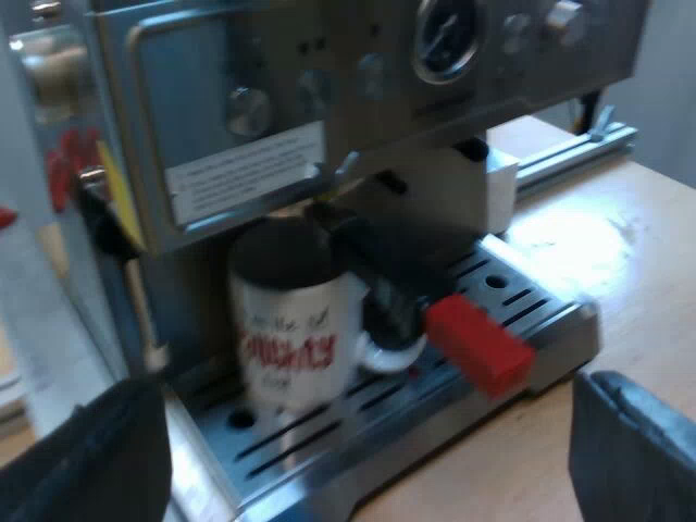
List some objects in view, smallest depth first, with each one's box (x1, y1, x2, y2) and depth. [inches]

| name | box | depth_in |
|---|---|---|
| silver espresso machine | [2, 0, 649, 522] | 9.5 |
| black portafilter | [306, 202, 535, 397] | 11.2 |
| white mug | [229, 272, 426, 410] | 15.4 |

